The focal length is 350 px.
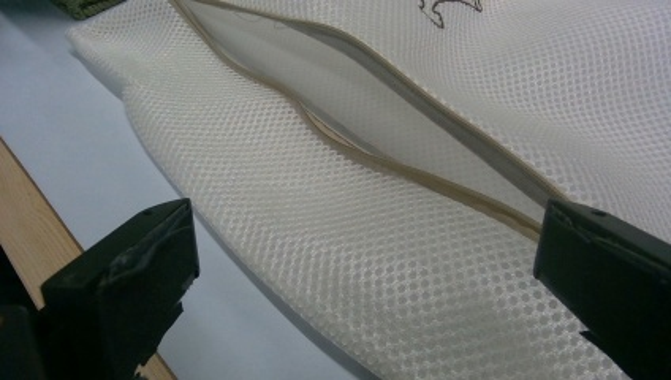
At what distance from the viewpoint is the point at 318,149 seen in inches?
7.04

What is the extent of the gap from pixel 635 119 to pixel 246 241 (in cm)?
20.8

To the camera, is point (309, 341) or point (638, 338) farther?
point (309, 341)

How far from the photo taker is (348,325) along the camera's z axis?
126 mm

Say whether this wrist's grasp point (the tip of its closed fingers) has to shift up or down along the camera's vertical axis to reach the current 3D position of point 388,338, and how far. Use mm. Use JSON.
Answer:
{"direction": "down", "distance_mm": 47}

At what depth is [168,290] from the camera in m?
0.075

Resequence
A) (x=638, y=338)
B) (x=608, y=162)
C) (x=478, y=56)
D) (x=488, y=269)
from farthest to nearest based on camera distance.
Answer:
1. (x=478, y=56)
2. (x=608, y=162)
3. (x=488, y=269)
4. (x=638, y=338)

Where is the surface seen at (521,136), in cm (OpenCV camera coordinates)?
(7.8, -2.2, 14.4)

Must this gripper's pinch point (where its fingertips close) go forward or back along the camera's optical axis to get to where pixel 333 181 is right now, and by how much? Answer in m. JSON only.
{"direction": "forward", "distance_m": 0.054}

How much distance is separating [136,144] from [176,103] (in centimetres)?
3.3

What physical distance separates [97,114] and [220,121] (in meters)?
0.088

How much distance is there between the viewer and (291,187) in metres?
0.166

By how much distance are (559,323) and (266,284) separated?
106 millimetres

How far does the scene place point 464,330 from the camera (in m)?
0.121

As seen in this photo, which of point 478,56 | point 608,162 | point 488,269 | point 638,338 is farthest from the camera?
point 478,56

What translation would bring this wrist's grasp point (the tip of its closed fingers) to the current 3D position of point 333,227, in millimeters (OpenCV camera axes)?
(-10, 10, 37)

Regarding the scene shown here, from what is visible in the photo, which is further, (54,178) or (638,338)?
(54,178)

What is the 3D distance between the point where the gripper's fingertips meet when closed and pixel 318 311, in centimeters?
4.5

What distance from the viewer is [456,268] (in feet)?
0.426

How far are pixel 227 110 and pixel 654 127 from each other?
229 millimetres

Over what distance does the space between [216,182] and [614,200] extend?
176 mm

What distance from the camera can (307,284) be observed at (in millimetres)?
135

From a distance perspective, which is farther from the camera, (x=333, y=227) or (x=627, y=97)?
(x=627, y=97)

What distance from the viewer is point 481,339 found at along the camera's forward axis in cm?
11.8

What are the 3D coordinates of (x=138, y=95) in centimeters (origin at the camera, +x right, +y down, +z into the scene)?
(-11.9, -5.7, 20.7)

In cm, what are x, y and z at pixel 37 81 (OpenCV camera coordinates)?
(-20.5, -7.4, 23.6)

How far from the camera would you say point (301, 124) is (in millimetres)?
189
